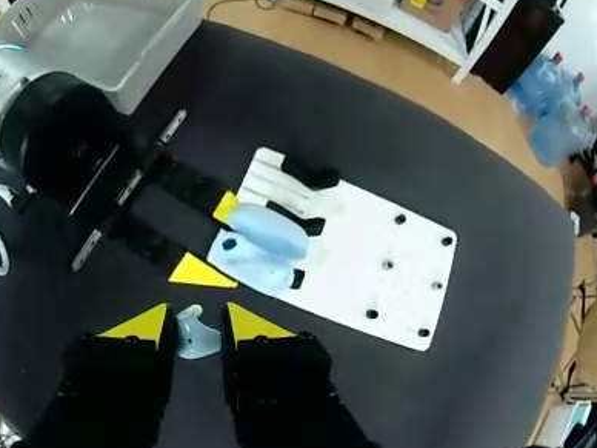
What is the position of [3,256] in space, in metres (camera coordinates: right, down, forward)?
(-0.354, 0.053, 0.279)

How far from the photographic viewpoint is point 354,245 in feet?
1.256

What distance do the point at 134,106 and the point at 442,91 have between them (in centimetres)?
163.2

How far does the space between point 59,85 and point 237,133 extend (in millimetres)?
287

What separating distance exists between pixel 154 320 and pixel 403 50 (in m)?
1.885

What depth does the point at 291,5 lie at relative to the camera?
4.868ft

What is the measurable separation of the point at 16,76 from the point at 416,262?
455 millimetres

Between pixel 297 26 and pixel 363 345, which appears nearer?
pixel 363 345

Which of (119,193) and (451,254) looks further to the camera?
(451,254)

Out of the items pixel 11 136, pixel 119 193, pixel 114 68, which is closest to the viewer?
pixel 11 136

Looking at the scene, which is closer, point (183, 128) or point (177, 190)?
point (177, 190)

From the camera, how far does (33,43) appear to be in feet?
1.224

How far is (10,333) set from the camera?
0.265m

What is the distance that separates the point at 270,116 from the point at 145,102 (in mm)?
173

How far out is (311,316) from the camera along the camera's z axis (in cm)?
35.7

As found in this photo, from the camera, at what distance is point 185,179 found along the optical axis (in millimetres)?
194

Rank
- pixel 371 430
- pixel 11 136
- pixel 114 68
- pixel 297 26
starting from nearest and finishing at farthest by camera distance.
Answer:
pixel 11 136 < pixel 371 430 < pixel 114 68 < pixel 297 26

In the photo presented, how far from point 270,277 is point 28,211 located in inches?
13.60

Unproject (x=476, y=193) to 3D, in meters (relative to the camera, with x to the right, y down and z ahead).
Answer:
(0.283, -0.038, 0.454)

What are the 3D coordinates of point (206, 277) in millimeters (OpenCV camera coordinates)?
(-51, 31, 179)

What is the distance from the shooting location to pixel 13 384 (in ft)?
0.821

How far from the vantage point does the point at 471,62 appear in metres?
1.436

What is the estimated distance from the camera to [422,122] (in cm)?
46.8
